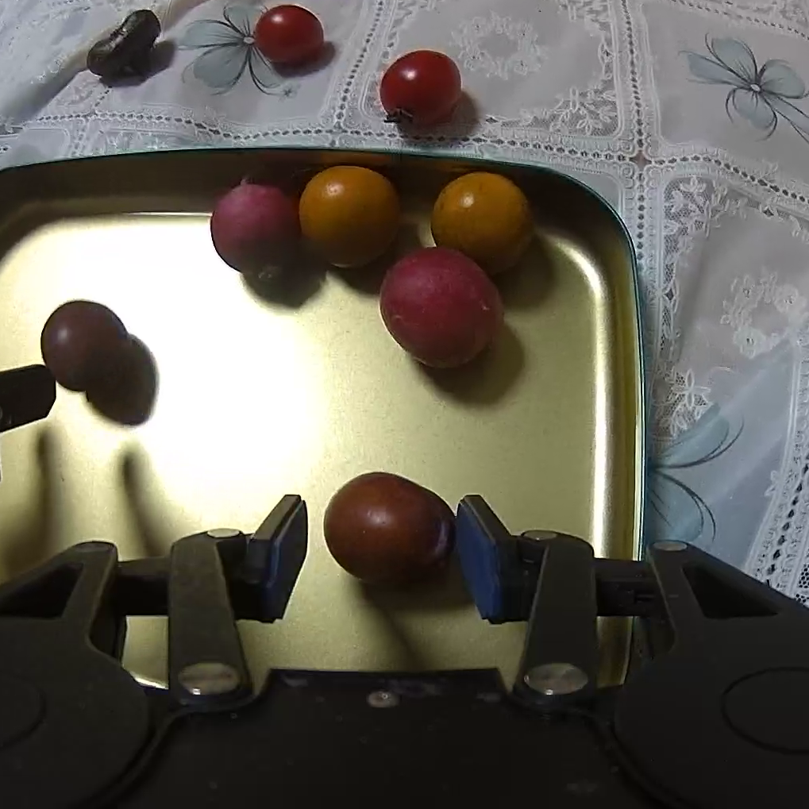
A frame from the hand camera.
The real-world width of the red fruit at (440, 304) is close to 4 cm.
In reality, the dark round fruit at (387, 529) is 3 cm wide.
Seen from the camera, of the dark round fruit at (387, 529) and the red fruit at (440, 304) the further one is the red fruit.
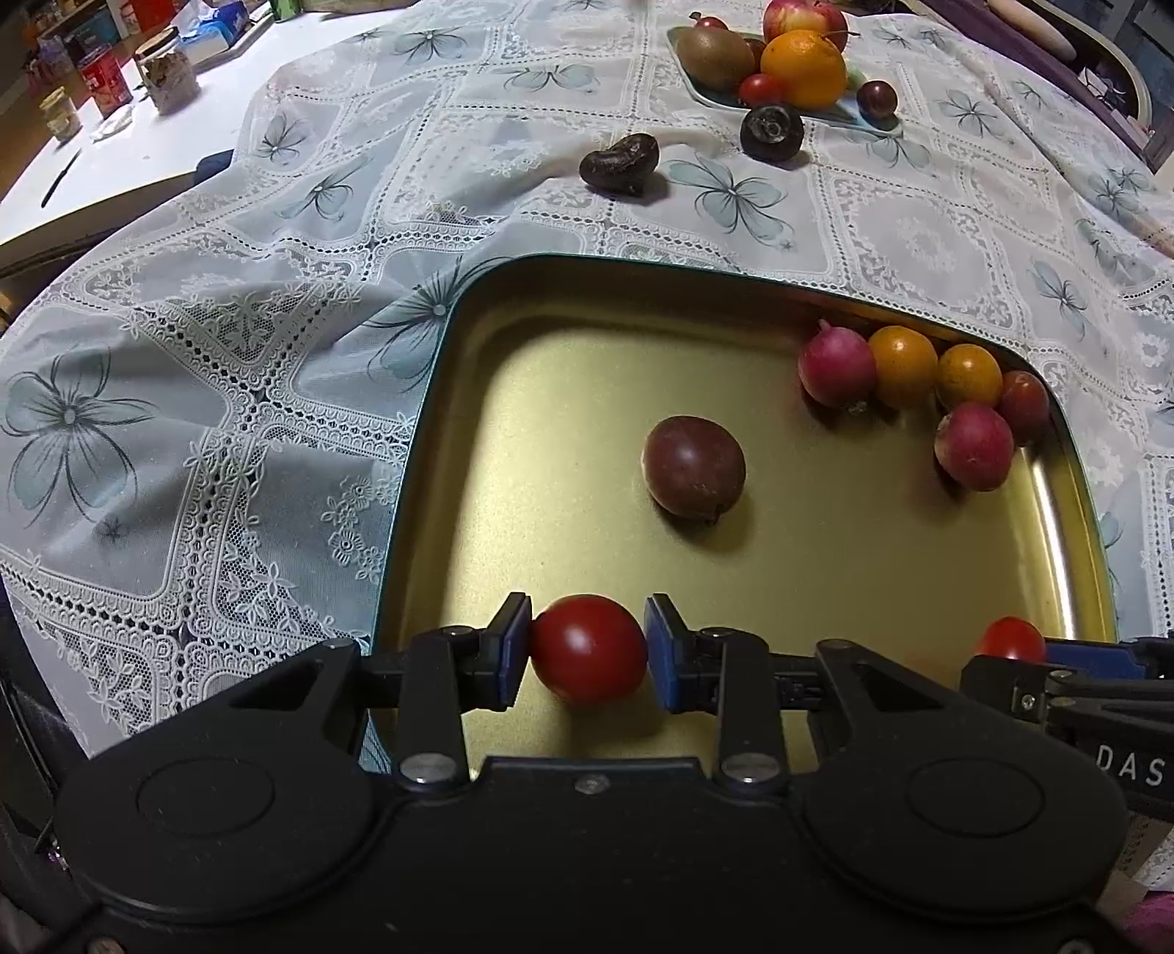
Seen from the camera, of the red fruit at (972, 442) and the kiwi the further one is the kiwi.
